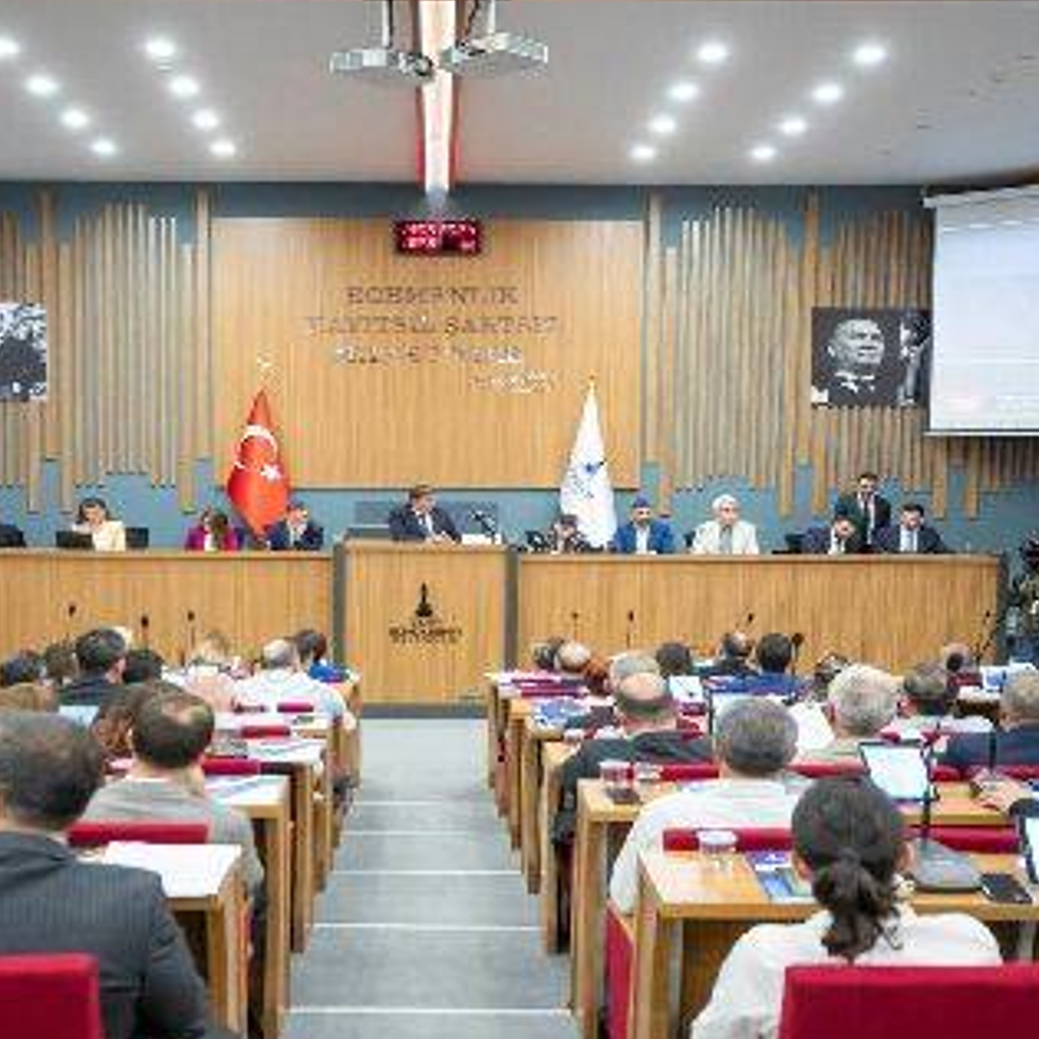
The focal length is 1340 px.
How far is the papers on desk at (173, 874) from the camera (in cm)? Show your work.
Endpoints: (94, 858), (242, 861)
Real span ≈ 34.6 cm
Span in pixels = √((242 - 94)² + (861 - 858)²) = 148 px
Depth = focal length × real span / span in pixels = 1340 × 34.6 / 148 = 313.3 cm
